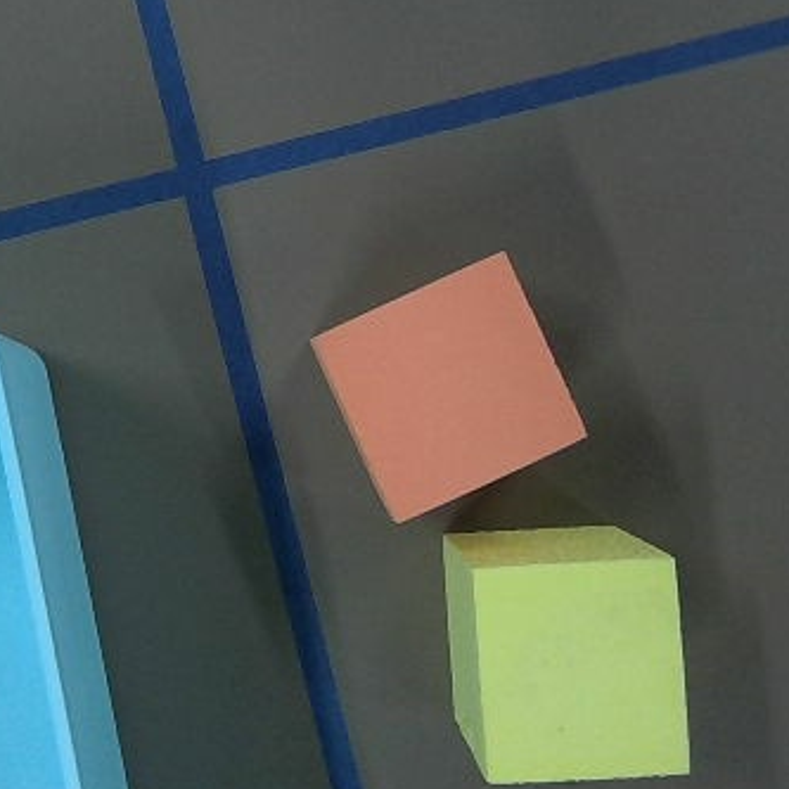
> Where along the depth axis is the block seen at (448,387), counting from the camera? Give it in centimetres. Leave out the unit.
32.7
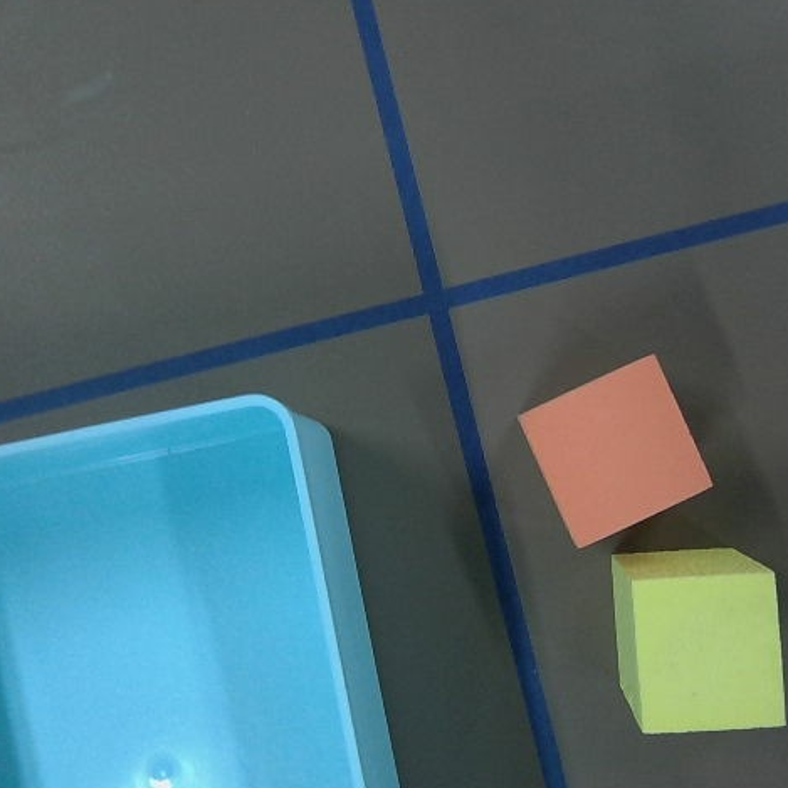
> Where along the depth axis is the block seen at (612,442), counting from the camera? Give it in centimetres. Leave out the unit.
32.8
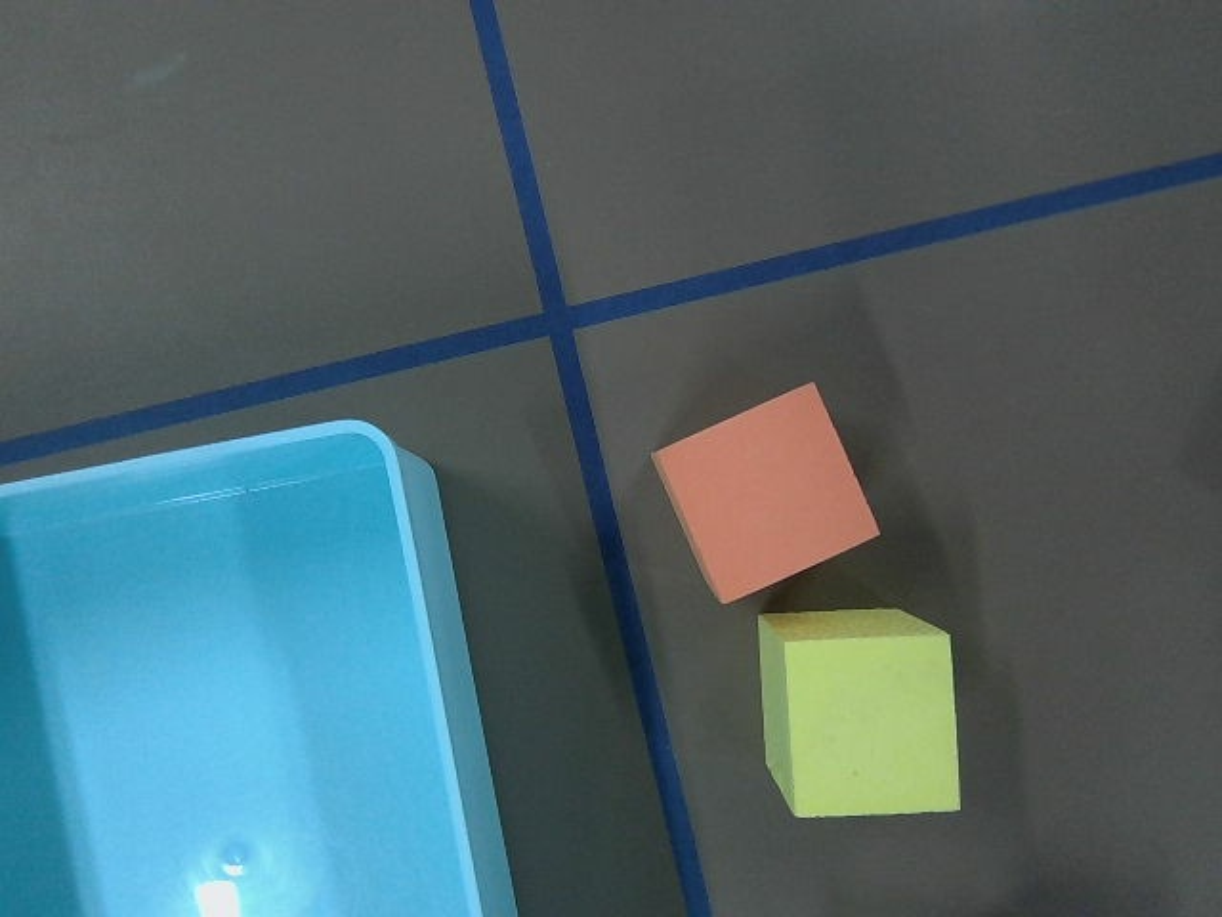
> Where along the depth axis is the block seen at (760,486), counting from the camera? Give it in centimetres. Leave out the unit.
32.1
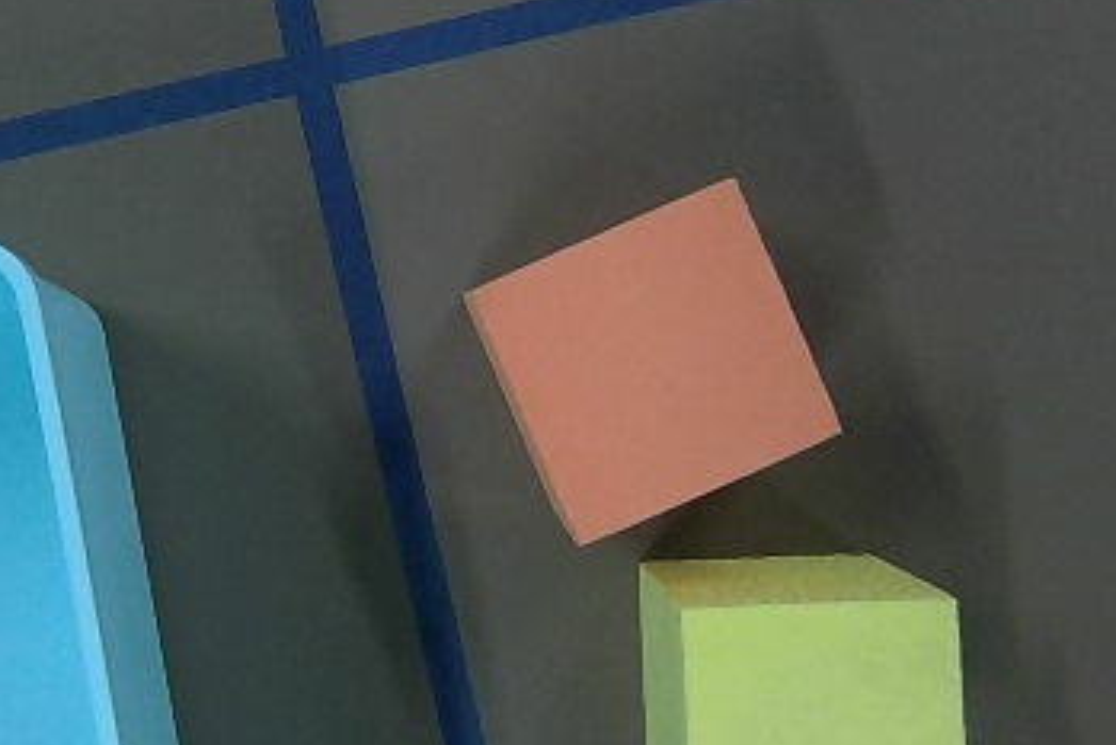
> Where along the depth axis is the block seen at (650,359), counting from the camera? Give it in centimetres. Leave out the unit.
32.3
